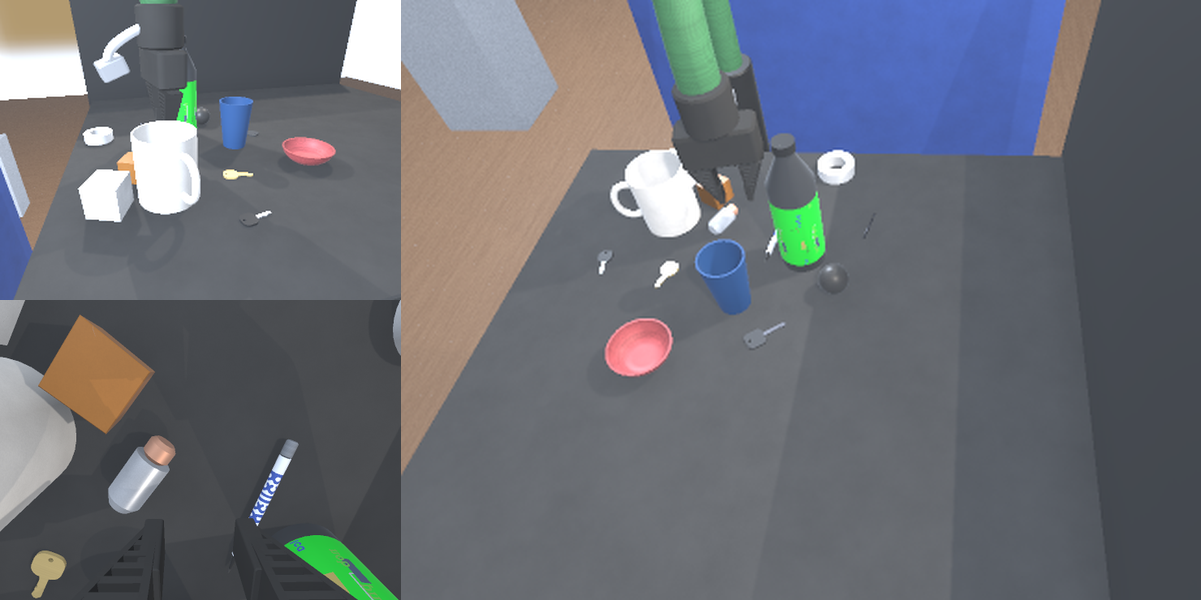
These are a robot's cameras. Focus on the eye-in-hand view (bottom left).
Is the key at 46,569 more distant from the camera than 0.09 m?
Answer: Yes
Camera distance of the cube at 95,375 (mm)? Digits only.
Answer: 112
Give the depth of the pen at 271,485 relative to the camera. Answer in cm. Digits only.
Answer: 17.5
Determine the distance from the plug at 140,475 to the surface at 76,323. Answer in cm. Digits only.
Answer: 8.3
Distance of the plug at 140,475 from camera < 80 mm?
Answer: No
